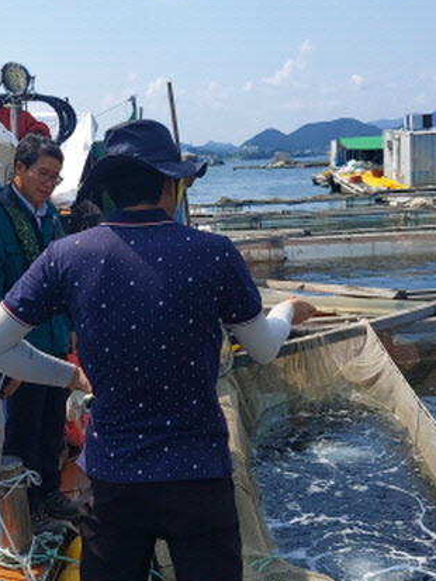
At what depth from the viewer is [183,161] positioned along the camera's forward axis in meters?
2.40

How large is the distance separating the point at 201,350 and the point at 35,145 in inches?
84.6

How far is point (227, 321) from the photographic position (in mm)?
2209

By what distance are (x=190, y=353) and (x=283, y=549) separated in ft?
15.2

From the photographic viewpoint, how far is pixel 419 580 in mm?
5712

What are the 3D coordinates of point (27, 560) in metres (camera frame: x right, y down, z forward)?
(-0.85, 1.20, 3.68)

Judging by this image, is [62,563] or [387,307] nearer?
[62,563]

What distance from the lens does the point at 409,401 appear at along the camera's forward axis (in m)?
7.47

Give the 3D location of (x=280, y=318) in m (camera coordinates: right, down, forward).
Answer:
(0.18, 0.08, 2.42)

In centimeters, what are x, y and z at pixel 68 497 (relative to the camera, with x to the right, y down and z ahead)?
(-80, 110, 443)

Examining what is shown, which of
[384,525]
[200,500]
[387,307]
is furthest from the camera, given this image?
[387,307]

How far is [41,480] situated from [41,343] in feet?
2.37

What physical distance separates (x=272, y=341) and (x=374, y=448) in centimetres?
590

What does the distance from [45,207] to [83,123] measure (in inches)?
226

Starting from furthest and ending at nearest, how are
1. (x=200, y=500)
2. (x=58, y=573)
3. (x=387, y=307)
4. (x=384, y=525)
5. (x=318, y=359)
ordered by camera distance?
1. (x=387, y=307)
2. (x=318, y=359)
3. (x=384, y=525)
4. (x=58, y=573)
5. (x=200, y=500)

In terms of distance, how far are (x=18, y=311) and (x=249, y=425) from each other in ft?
19.6

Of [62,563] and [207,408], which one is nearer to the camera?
[207,408]

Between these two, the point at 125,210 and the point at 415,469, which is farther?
the point at 415,469

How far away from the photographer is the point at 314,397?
881cm

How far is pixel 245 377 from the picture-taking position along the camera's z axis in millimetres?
8171

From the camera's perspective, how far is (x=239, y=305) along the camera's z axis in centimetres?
218

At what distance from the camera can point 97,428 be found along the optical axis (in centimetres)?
219

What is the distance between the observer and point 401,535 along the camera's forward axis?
21.1ft
